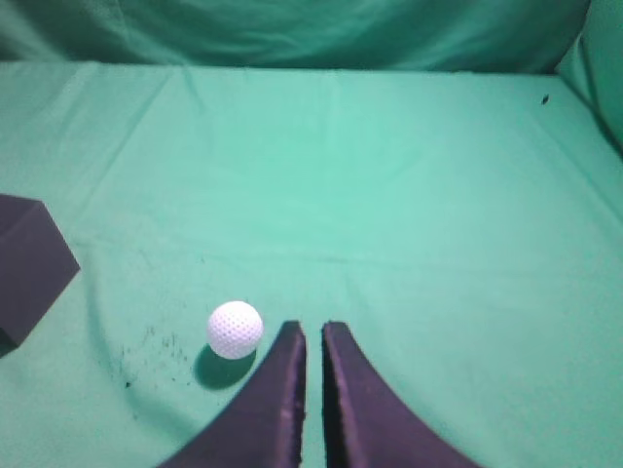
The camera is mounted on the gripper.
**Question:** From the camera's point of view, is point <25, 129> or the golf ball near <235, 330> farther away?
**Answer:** point <25, 129>

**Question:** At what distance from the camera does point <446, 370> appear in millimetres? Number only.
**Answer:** 338

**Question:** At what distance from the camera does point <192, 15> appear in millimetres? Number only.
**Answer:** 678

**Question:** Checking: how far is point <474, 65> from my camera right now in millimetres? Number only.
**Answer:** 678

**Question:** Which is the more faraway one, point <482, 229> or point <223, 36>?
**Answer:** point <223, 36>

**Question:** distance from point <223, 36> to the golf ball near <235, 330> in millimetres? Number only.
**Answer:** 505

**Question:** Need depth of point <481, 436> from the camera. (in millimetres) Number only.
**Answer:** 304

